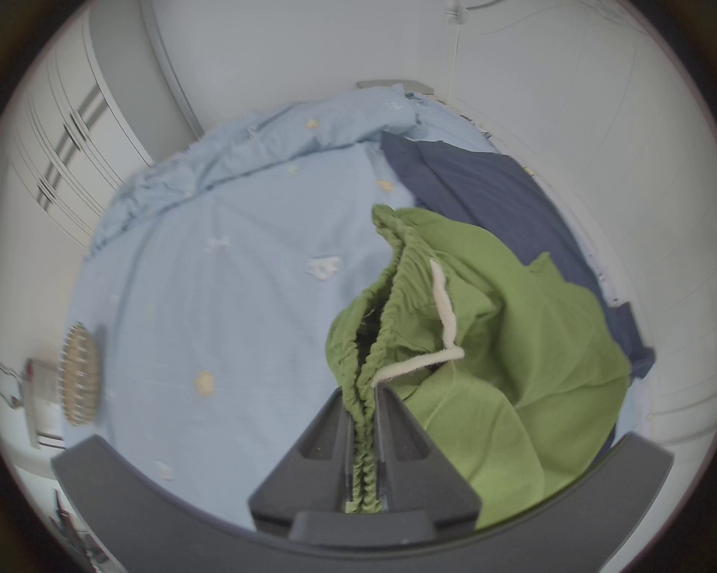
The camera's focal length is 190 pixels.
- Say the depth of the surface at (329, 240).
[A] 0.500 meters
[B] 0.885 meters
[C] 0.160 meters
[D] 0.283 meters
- D
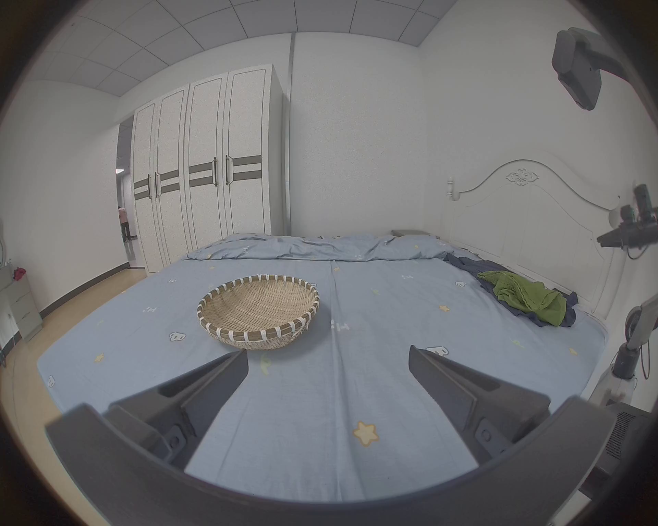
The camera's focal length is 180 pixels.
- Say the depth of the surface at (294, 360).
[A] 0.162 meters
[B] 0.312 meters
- B
